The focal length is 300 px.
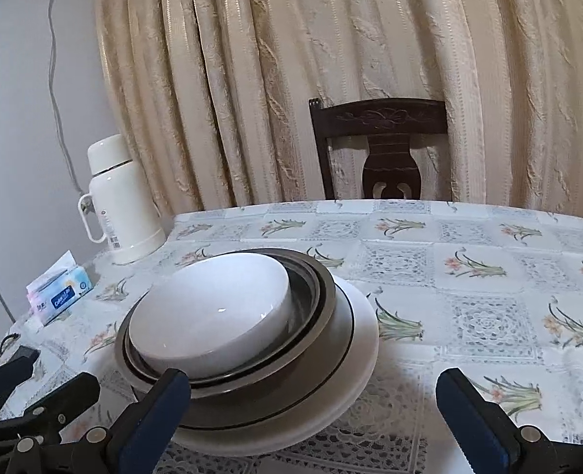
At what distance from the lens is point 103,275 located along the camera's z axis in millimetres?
495

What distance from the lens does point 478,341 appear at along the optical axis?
208 millimetres

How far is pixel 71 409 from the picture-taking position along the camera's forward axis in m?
0.10

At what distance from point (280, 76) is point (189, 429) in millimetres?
850

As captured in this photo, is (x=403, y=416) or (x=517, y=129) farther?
(x=517, y=129)

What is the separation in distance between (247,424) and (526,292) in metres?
0.30

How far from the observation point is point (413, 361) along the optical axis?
0.21 m

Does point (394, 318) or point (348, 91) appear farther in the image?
point (348, 91)

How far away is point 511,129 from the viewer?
49.0 cm

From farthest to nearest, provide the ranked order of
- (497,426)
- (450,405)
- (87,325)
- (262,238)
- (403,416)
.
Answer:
(262,238)
(87,325)
(403,416)
(450,405)
(497,426)

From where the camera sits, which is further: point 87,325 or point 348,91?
point 348,91

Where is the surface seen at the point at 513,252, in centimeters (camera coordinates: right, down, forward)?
(29.4, 0.9, 32.1)

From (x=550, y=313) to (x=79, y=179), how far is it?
1346mm

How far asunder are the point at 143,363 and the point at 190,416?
0.151 ft

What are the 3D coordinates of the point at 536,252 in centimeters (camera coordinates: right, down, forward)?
(33.2, 0.6, 30.9)

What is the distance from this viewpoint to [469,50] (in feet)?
1.55

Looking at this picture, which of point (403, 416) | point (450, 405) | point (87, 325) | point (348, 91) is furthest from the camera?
point (348, 91)

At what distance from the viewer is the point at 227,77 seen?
77.9 centimetres

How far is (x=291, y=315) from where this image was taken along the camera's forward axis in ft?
0.57

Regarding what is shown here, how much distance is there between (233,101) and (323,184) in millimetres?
366

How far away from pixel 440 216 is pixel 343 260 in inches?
8.13

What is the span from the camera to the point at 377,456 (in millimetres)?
142

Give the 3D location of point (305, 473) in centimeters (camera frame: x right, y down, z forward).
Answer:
(0.6, 14.2, 14.1)
